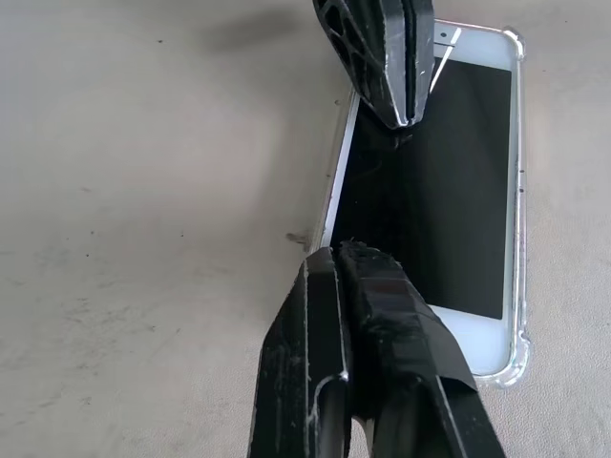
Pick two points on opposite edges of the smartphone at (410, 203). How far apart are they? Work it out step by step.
True span ≈ 5.9 cm
Edge pixels: (324, 205), (523, 202)
Span in pixels = sqrt((523 - 324)^2 + (205 - 202)^2) = 199 px
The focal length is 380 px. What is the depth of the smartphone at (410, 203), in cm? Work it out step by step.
Distance = focal length * true span / span in pixels = 380 * 5.9 / 199 = 11.3 cm
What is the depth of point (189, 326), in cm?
9.8
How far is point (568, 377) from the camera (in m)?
0.094
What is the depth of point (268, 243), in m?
0.104
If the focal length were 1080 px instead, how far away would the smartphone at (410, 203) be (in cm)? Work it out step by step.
Distance = focal length * true span / span in pixels = 1080 * 5.9 / 199 = 32.0 cm
